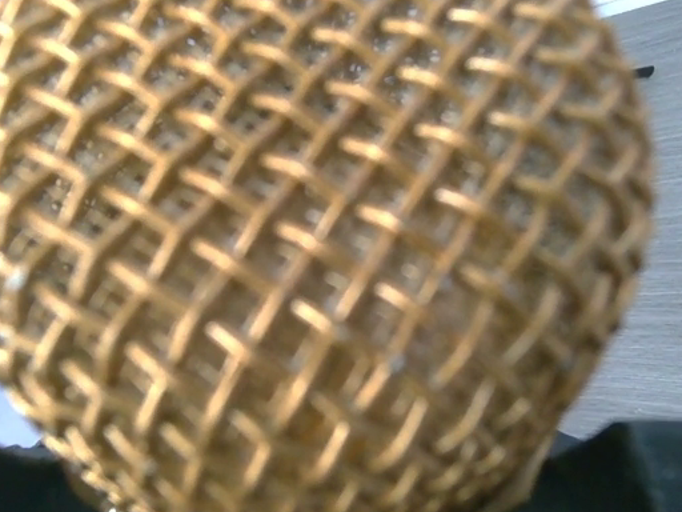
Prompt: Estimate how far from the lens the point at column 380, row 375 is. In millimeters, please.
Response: The point at column 380, row 375 sits about 28mm away.

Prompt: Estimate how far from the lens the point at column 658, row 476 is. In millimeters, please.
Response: The point at column 658, row 476 sits about 32mm away.

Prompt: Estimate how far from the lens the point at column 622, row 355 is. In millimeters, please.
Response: The point at column 622, row 355 sits about 431mm away.

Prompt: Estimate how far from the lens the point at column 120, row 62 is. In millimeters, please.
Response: The point at column 120, row 62 sits about 31mm away.

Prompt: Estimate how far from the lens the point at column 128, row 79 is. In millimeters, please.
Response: The point at column 128, row 79 sits about 30mm away.

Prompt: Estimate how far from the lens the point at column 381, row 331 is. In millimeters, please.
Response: The point at column 381, row 331 sits about 28mm away.

